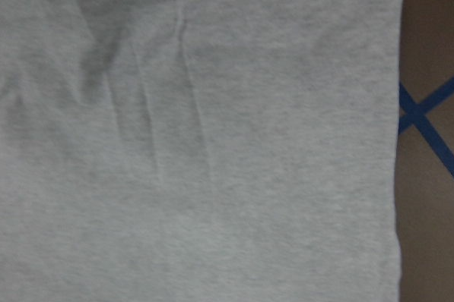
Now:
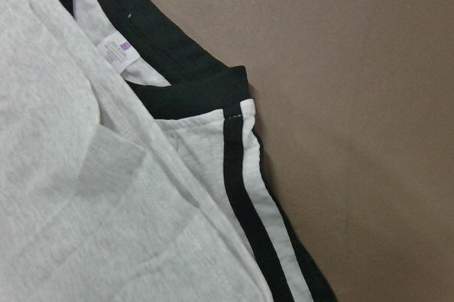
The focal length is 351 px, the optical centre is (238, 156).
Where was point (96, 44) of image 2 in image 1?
out of view
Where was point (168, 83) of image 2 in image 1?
out of view
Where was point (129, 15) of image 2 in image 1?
out of view
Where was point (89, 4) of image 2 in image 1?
out of view
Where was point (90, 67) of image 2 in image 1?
out of view
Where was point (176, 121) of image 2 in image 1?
out of view
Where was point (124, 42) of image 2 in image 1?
out of view
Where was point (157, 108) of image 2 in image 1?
out of view
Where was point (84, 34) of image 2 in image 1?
out of view
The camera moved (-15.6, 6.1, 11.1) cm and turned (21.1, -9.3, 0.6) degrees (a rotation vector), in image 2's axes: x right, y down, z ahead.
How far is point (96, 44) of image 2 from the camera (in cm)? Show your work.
Same point in image 1: out of view, so can't triangulate
Estimated depth ≈ 22.9 cm
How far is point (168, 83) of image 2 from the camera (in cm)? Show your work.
Same point in image 1: out of view, so can't triangulate
Estimated depth ≈ 21.3 cm
